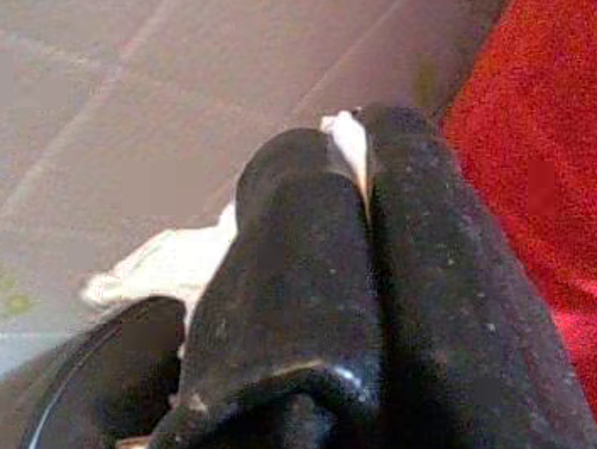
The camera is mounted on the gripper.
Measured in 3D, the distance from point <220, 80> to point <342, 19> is 5.5 cm.
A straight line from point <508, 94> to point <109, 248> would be 21.7 cm long.
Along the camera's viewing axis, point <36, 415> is 42.9 cm out.
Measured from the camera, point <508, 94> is 24.8 cm away.
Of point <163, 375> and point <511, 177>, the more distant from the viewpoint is point <163, 375>.
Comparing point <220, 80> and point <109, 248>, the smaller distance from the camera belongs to point <220, 80>.
